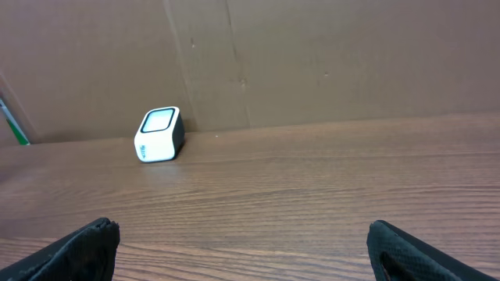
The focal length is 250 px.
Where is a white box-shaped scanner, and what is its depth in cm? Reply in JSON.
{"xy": [158, 140], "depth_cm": 54.9}
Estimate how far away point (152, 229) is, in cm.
37.5
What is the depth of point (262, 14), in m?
0.534
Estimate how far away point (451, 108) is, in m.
0.535
